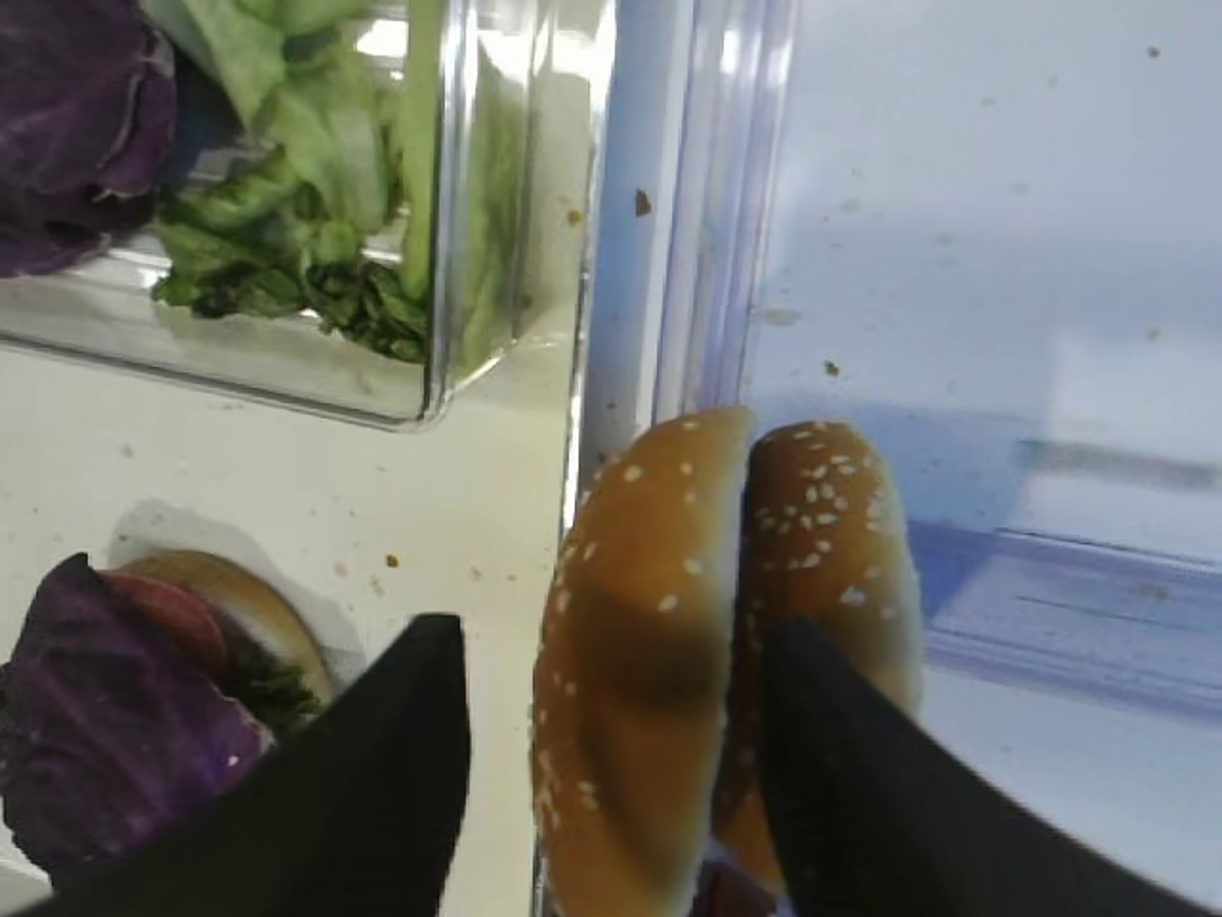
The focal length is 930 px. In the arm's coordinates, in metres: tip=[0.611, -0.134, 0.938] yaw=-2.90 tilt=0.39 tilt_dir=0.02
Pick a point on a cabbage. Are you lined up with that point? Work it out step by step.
Cabbage: at (86, 67)
Where the gripper would land: (634, 659)
Offset right in the picture ≈ -0.159 m
Offset up in the picture ≈ 0.081 m
Picture right, in the arm's axes = (cos(yaw), sin(yaw)) = (cos(-2.90), sin(-2.90)) = (-0.971, -0.239)
Picture up, in the arm's axes = (-sin(yaw), cos(yaw)) = (0.239, -0.971)
Move = offset right * picture right + offset up * picture up = -0.159 * (-0.971, -0.239) + 0.081 * (0.239, -0.971) = (0.174, -0.041) m
Target = tip + move = (0.611, -0.134) + (0.174, -0.041) = (0.785, -0.175) m
Distance to move = sqrt(0.174^2 + (-0.041)^2) = 0.179 m
Lined up (within 0.02 m)? 0.179 >= 0.02, so no
